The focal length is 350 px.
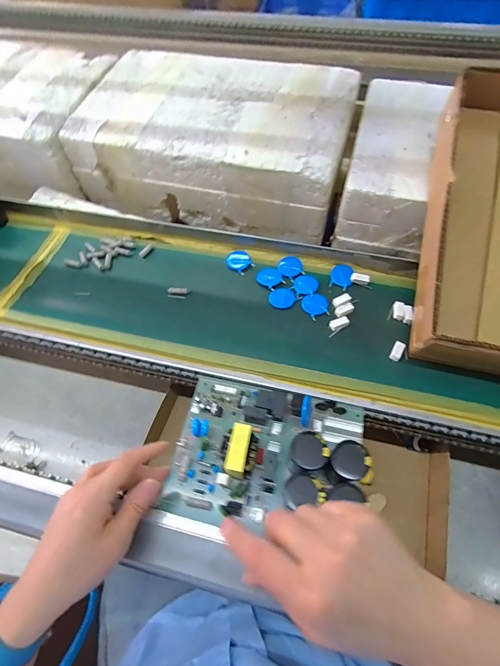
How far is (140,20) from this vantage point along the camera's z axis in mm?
990

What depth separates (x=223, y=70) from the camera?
633 mm

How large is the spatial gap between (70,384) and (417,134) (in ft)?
2.120

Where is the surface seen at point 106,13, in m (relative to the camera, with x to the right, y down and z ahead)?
(-0.417, -0.927, 1.002)

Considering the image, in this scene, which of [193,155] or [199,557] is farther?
[193,155]

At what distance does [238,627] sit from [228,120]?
682mm

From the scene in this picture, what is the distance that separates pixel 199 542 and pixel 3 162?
2.327ft

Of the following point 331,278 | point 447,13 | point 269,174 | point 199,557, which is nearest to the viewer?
point 199,557

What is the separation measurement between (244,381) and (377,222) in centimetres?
32.1

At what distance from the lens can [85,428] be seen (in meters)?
0.481

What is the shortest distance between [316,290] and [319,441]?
21.2 cm

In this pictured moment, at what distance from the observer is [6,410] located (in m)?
0.503

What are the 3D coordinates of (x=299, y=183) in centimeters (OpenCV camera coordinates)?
(7.3, -21.9, 50.7)

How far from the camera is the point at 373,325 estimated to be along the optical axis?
42.2 centimetres

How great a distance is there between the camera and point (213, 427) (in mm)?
376

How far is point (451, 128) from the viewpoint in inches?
16.35

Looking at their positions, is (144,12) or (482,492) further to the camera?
(144,12)

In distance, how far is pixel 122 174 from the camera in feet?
1.920

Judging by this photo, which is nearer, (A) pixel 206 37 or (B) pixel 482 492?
(B) pixel 482 492

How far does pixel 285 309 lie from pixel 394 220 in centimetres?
23.3

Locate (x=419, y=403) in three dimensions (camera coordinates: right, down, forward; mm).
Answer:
(180, 75, 367)

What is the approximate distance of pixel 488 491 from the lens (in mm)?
425

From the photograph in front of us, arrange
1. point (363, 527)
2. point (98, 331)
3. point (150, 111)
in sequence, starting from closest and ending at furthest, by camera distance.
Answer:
point (363, 527), point (98, 331), point (150, 111)
